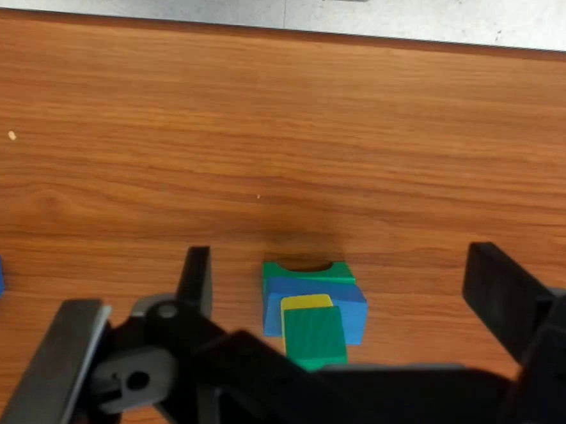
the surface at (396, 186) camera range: 318 mm.
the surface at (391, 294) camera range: 338 mm.
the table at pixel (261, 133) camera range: 304 mm.
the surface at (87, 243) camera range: 318 mm.
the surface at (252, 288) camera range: 332 mm.
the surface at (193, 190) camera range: 312 mm.
